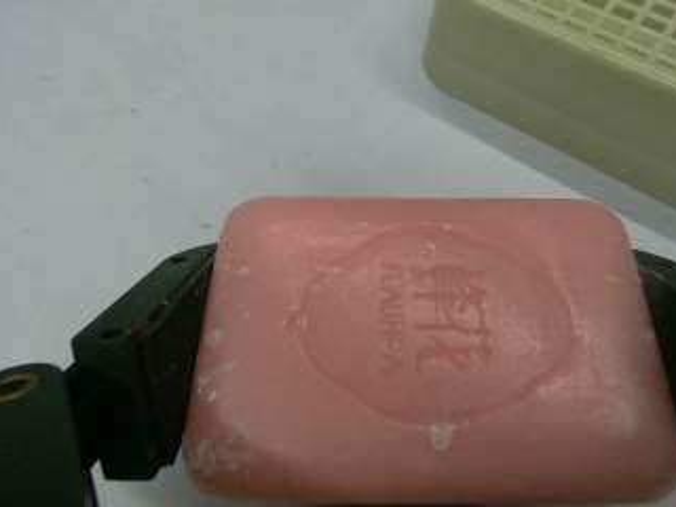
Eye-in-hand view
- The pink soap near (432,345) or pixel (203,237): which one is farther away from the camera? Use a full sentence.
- Ranking the pink soap near (432,345) and pixel (203,237) by depth, the farther comes out as pixel (203,237).
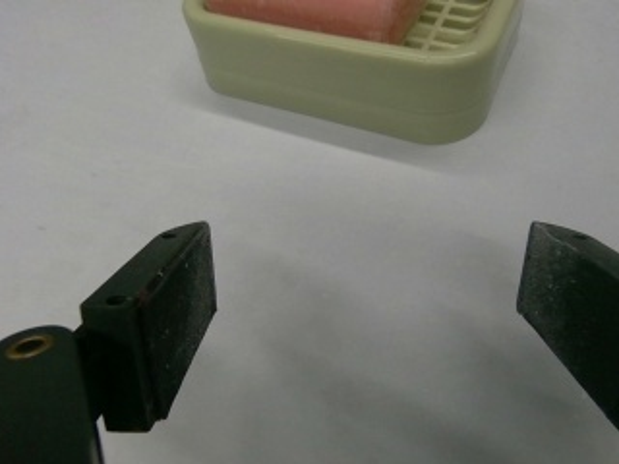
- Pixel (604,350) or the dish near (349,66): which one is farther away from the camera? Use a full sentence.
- Ranking pixel (604,350) and the dish near (349,66) by depth, the farther comes out as the dish near (349,66).
